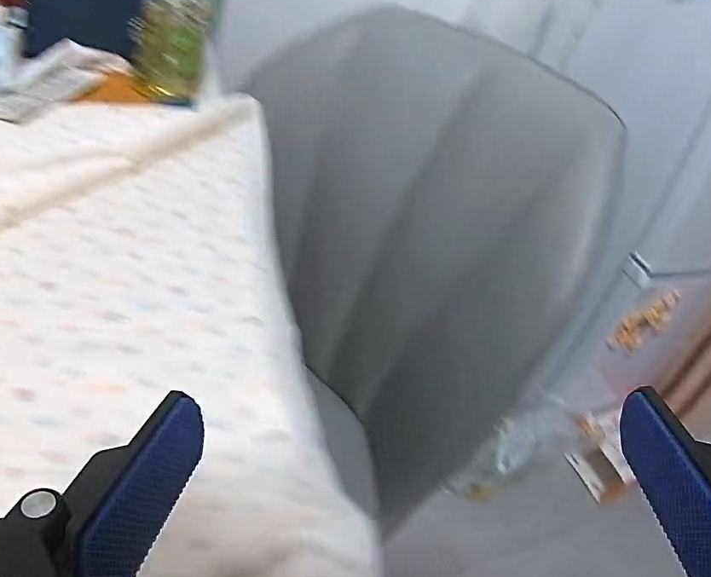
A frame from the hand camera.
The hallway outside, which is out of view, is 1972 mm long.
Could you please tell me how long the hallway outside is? 1972 mm
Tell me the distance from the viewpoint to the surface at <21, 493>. about 192 mm
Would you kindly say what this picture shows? It shows a grey padded chair beside a cloth-covered table, with two blue gripper fingers in the foreground.
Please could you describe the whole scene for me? A grey chair with a grooved backrest stands next to a table covered with a pale, speckled cloth, and a few items are gathered at the table's far corner. Behind the chair are pale surfaces and some clutter on the floor. Two blue and black gripper fingers reach in from the lower corners.
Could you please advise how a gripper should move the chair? Grip the backrest edge and pull gently.
